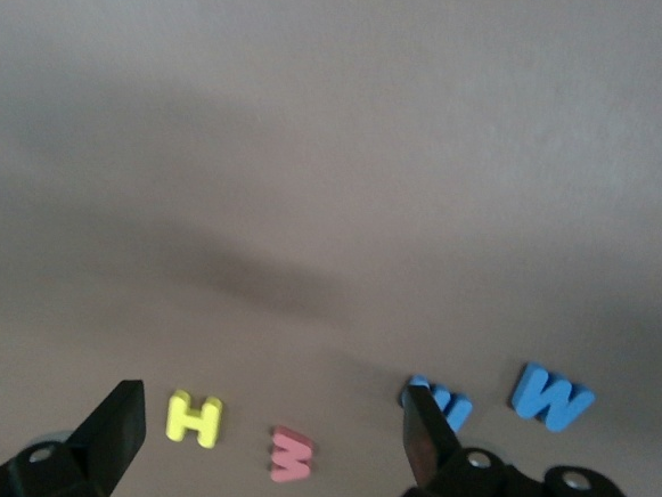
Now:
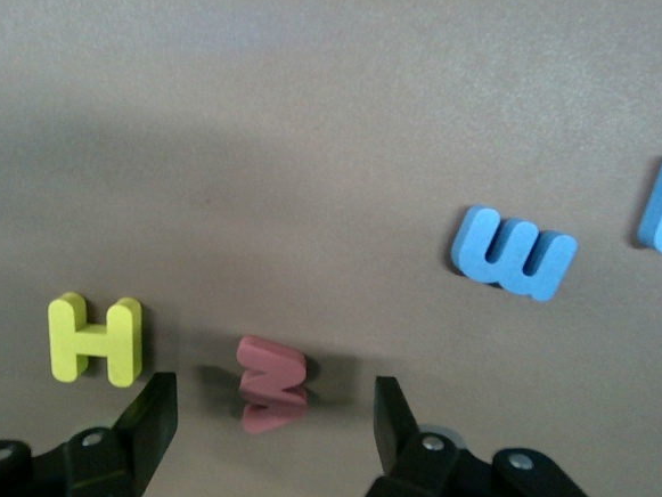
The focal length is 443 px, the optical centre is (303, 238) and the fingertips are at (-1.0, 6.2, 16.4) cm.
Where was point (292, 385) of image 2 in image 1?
[303, 459]
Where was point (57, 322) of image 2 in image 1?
[173, 407]
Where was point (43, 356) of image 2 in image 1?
[161, 422]
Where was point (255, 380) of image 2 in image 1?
[281, 453]
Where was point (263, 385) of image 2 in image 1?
[285, 456]
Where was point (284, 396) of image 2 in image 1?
[297, 464]
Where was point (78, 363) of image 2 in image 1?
[182, 431]
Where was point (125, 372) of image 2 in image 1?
[209, 439]
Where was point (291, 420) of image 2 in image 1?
[299, 477]
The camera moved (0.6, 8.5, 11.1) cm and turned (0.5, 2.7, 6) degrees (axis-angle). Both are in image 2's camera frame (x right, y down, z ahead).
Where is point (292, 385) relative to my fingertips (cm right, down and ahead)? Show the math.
Match in image 1: (303, 459)
Lens distortion: small
Without the rotation = (303, 459) rotated by (-0.5, -2.7, -6) degrees = (306, 464)
Parallax in y = 464 − 385 = 79 px
Pixels from centre = 464 − 238 = 226 px
Depth = (focal length × move down − pixels from centre × move ahead) / parallax = (443 × 8.5 − 226 × 11.1) / 79 = (3765.5 − 2508.6) / 79 = 1256.9 / 79 = 15.9 cm
Right of the camera = (x − centre x) × depth / focal length = (292 − 303) × 15.9 / 443 = -0.4 cm
Down from the camera = (y − centre y) × depth / focal length = (385 − 238) × 15.9 / 443 = 5.3 cm
Offset = (right, down, depth) − fingertips = (-0.4, 5.3, 15.9) − (-1.0, 6.2, 16.4) = (0.6, -0.9, -0.5) cm
Would closing now pinch that exact spot? yes
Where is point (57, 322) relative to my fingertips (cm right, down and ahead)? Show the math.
Match in image 1: (173, 407)
Lens distortion: small
Without the rotation = (173, 407) rotated by (-0.5, -2.7, -6) degrees = (169, 428)
Parallax in x = 169 − 57 = 112 px
Pixels from centre = 169 − 303 = -134 px
Depth = (focal length × move right − pixels from centre × move ahead) / parallax = (443 × 0.6 − (-134) × 11.1) / 112 = (265.8 − (-1487.4)) / 112 = 1753.2 / 112 = 15.7 cm
Right of the camera = (x − centre x) × depth / focal length = (57 − 303) × 15.7 / 443 = -8.7 cm
Down from the camera = (y − centre y) × depth / focal length = (322 − 238) × 15.7 / 443 = 3.0 cm
Offset = (right, down, depth) − fingertips = (-8.7, 3.0, 15.7) − (-1.0, 6.2, 16.4) = (-7.7, -3.2, -0.7) cm
Would closing now pinch that exact spot? no
